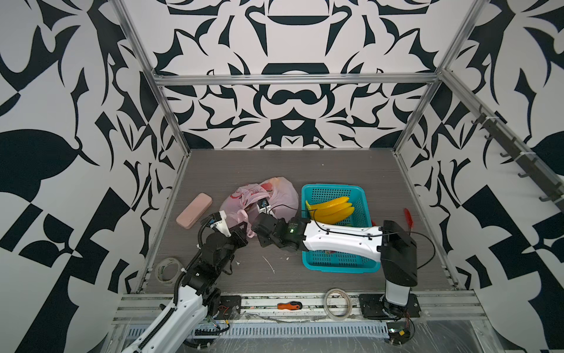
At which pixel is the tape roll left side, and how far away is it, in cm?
(163, 262), 81.4 cm
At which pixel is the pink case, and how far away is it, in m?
(188, 217), 0.944 m
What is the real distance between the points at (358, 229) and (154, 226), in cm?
89.9
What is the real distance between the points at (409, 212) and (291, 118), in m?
0.689
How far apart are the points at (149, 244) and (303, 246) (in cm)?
73.8
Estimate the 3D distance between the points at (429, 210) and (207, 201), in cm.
102.7
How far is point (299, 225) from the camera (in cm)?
57.7
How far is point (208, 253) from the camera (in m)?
0.598
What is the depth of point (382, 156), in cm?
123.3
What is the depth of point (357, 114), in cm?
113.3
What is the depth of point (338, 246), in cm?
51.8
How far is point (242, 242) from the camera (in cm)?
72.9
